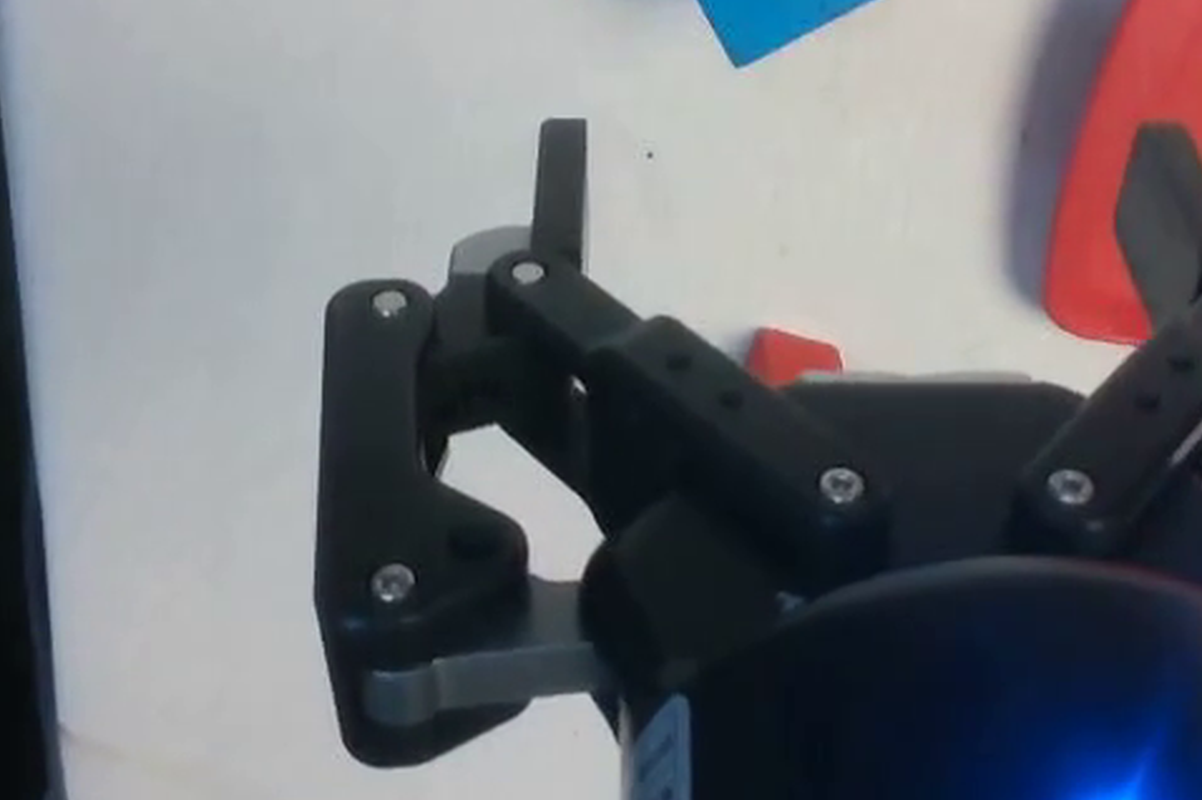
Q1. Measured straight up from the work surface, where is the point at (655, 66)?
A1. 0.000 metres

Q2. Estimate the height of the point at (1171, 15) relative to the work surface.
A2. 0.029 metres

